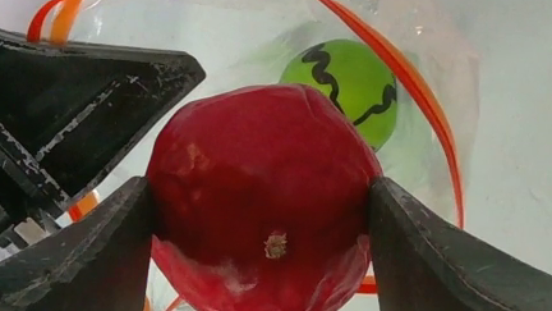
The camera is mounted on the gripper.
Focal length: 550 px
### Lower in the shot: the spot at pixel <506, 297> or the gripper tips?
the spot at pixel <506, 297>

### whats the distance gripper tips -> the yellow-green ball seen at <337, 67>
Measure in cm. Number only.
19.7

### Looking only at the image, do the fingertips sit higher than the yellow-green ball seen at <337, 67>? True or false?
false

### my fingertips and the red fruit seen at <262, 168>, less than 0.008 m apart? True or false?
false

